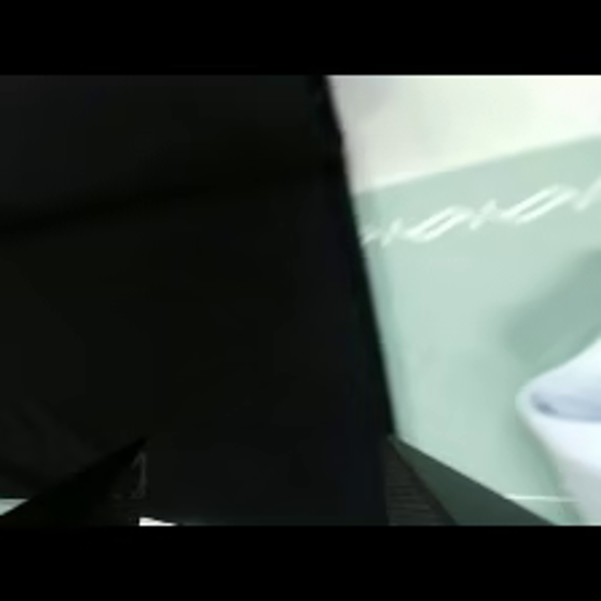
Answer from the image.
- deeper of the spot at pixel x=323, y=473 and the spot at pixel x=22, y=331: The spot at pixel x=22, y=331
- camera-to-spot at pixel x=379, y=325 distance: 0.262 m
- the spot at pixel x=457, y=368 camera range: 0.251 m
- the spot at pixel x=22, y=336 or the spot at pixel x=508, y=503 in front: The spot at pixel x=508, y=503
